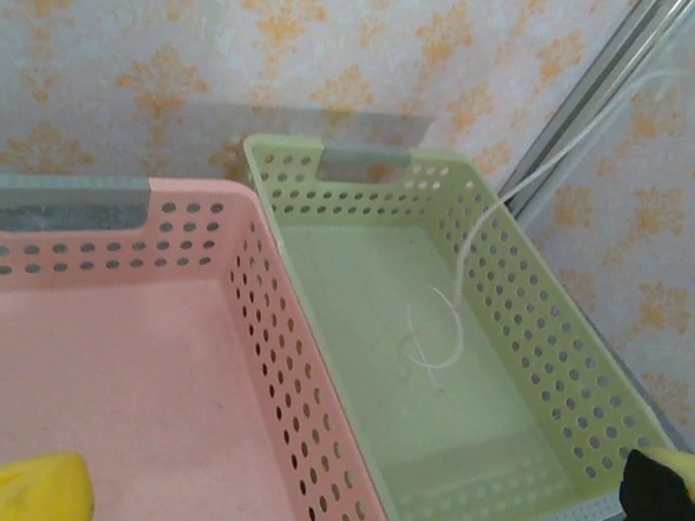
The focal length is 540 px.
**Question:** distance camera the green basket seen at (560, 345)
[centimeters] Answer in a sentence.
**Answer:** The z-distance from the camera to the green basket seen at (560, 345) is 39.2 centimeters.

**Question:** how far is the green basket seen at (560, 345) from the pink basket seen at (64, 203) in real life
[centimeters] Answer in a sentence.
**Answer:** The distance from the pink basket seen at (64, 203) to the green basket seen at (560, 345) is 33.7 centimeters.

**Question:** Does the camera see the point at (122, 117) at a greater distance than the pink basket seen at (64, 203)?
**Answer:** yep

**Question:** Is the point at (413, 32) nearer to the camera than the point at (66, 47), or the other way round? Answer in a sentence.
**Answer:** The nearer to the camera, of the point at (66, 47) and the point at (413, 32), is the point at (66, 47).

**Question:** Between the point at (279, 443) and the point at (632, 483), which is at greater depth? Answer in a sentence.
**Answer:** Between the point at (279, 443) and the point at (632, 483), the one lying at greater depth is the point at (279, 443).

